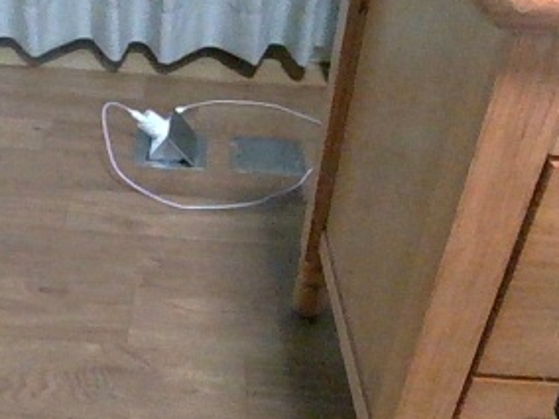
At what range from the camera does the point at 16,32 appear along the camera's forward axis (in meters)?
1.577

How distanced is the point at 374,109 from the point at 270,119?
2.764ft

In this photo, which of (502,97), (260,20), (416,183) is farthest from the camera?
(260,20)

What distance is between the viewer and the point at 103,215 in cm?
115.3

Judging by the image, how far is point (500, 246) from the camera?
18.14 inches

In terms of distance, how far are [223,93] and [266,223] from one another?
488 mm

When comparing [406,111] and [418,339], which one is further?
[406,111]

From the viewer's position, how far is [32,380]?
0.843 metres

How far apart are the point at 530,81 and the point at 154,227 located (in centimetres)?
80.4

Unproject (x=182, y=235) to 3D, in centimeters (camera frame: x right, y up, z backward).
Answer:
(-14.2, -3.7, -113.8)

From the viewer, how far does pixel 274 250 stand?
3.716 feet

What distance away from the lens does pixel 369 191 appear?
702 millimetres

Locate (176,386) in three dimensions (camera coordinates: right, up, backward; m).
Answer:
(-0.115, -0.198, -0.868)

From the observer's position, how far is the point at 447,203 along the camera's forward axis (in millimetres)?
462

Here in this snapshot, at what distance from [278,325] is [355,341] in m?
0.268

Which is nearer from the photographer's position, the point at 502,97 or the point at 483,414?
the point at 502,97

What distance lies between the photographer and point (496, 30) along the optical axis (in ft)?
1.309

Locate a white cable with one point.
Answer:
[152, 122]
